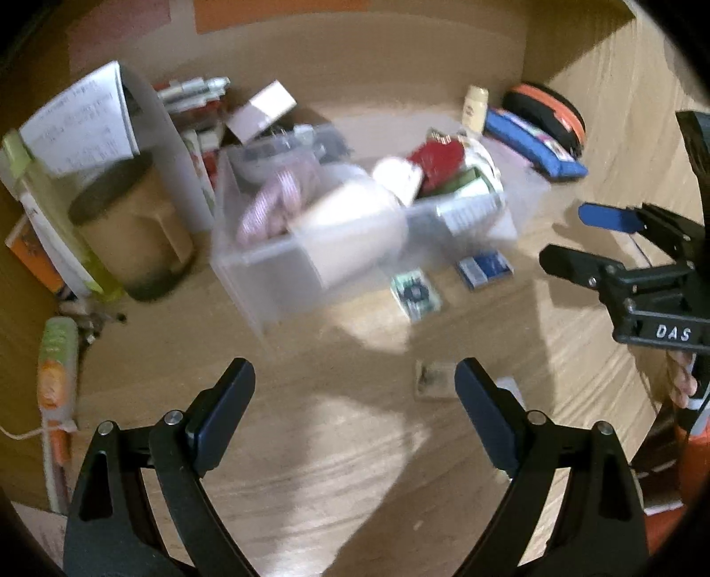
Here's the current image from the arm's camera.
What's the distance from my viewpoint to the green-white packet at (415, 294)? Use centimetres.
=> The depth is 18.9 centimetres.
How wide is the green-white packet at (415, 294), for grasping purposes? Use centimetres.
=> I'd put it at 2.9 centimetres.
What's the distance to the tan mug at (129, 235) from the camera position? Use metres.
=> It's roughly 0.146 metres from the lens.
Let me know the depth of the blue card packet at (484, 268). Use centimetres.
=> Roughly 20.9 centimetres.
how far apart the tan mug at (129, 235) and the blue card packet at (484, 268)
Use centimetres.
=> approx 28.0 centimetres
